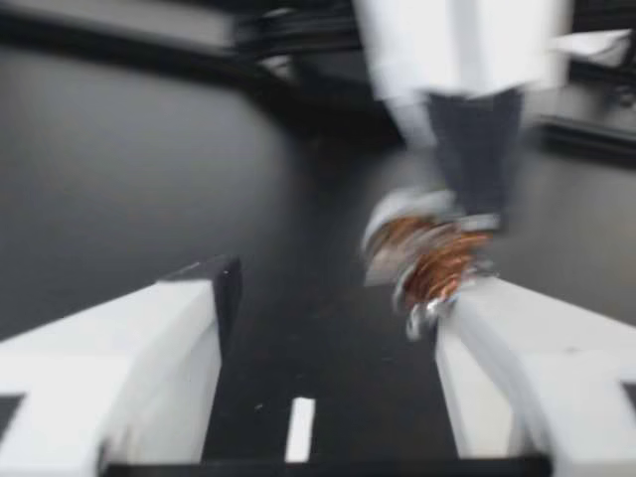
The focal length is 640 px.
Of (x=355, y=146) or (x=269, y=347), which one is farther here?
(x=355, y=146)

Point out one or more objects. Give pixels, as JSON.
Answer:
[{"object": "candy", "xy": [429, 256]}]

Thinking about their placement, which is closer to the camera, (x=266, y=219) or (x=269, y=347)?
(x=269, y=347)

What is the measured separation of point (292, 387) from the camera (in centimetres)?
33.8

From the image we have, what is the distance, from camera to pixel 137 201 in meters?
0.429

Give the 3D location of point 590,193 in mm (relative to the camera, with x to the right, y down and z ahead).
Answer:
(212, -35, 531)

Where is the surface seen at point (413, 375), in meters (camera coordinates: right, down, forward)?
(0.043, 0.079, 0.357)

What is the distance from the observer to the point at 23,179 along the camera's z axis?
425 millimetres

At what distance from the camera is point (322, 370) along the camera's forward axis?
0.349 m

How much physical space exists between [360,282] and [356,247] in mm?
33

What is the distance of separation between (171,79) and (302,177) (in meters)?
0.169

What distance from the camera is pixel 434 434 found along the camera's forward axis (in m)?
0.330

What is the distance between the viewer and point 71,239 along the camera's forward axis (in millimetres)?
390

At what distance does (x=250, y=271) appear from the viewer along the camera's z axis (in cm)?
39.6

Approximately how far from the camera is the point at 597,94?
683 mm

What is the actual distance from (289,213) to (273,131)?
104 millimetres

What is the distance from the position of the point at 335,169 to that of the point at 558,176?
0.197 metres

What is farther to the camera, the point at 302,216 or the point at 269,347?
the point at 302,216
